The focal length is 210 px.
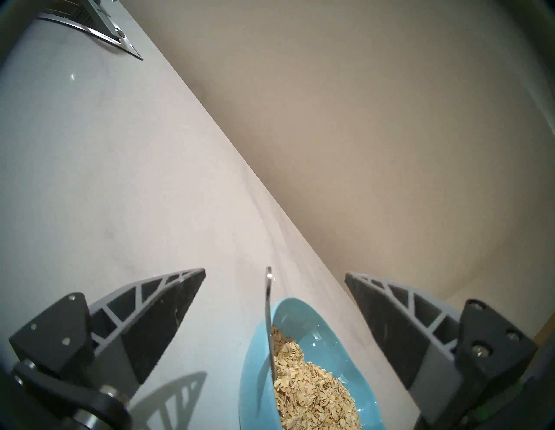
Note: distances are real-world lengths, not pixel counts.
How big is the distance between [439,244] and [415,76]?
84.5 centimetres

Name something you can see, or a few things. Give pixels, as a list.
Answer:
- spoon [267, 304]

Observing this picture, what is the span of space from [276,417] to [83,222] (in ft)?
0.581

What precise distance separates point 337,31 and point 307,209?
760 millimetres

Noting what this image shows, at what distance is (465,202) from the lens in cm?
95.1

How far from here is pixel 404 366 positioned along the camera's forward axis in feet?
0.208

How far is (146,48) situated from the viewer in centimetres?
55.5

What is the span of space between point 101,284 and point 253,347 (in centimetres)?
11.6

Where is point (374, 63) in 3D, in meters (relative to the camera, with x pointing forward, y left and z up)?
(0.765, -0.400, 0.626)

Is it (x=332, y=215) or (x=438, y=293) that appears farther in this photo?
(x=438, y=293)

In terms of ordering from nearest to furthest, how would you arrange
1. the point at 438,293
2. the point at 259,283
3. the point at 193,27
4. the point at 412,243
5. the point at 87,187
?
the point at 87,187 < the point at 259,283 < the point at 193,27 < the point at 412,243 < the point at 438,293

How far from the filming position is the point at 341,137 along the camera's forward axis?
87.4cm

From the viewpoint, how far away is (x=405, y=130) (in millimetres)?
852

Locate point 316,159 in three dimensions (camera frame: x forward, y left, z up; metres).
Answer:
(0.907, -0.175, 0.245)

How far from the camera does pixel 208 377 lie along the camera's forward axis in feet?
0.455

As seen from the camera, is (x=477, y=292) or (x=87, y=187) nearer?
(x=87, y=187)

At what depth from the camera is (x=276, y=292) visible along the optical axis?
0.330 metres

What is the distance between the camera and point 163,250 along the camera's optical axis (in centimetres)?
18.5
